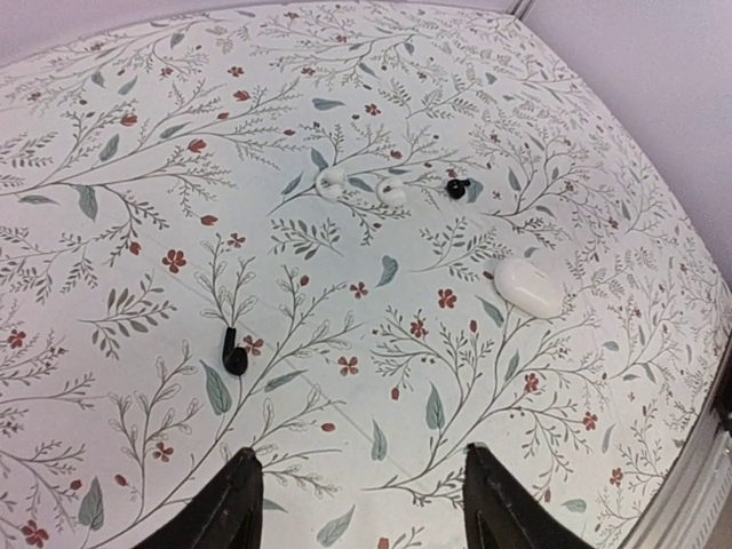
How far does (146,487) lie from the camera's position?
0.177 m

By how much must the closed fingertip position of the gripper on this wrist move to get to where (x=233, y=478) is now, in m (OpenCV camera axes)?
(-0.029, -0.005, -0.018)

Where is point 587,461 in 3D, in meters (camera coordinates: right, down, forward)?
(0.185, 0.158, 0.258)

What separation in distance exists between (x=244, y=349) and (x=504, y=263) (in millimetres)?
206

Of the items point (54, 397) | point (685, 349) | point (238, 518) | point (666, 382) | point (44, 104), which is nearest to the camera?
point (238, 518)

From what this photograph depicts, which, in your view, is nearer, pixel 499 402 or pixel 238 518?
pixel 238 518

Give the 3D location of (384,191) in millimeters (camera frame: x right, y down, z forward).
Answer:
(18, -63, 312)

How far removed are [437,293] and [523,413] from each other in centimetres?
11.4

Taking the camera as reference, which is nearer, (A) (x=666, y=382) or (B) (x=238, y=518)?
(B) (x=238, y=518)

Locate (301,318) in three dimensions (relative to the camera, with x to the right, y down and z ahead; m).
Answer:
(-0.040, 0.032, 0.251)

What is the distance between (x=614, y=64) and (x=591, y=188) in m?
0.367

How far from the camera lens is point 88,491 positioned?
16.4 centimetres

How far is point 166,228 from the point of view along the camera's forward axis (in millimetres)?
251

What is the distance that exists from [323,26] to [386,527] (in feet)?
1.661

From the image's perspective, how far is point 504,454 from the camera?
245 mm

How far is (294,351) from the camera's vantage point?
0.787 feet

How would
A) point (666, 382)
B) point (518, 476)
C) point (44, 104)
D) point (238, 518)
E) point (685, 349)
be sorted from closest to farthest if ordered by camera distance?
point (238, 518) → point (518, 476) → point (44, 104) → point (666, 382) → point (685, 349)

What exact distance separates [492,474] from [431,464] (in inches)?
6.87

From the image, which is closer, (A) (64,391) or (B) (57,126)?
(A) (64,391)

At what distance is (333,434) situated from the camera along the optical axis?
0.733ft

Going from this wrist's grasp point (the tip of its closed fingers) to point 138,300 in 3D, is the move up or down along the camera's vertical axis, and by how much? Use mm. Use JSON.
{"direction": "up", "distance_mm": 32}

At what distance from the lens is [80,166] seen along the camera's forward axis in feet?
0.820

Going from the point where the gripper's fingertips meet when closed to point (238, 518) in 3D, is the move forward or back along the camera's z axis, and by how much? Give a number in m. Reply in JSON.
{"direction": "back", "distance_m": 0.020}

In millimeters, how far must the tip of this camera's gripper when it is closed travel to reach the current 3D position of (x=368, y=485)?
145

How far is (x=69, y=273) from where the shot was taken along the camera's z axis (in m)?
0.215

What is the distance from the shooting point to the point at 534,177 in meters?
0.391

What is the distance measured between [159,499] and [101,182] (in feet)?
0.749
